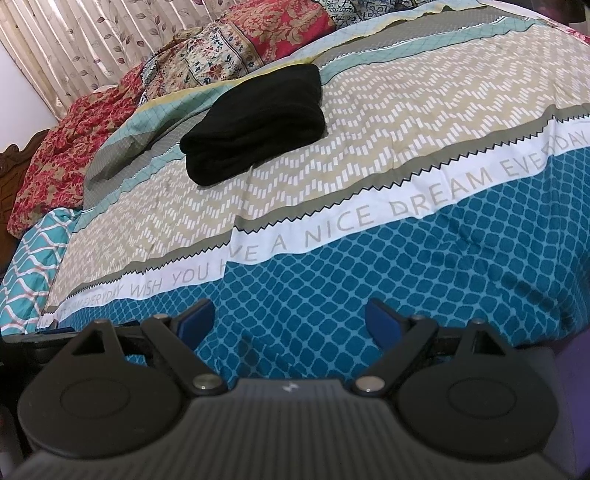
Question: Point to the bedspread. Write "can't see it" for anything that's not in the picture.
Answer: <369, 288>

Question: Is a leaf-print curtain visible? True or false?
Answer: True.

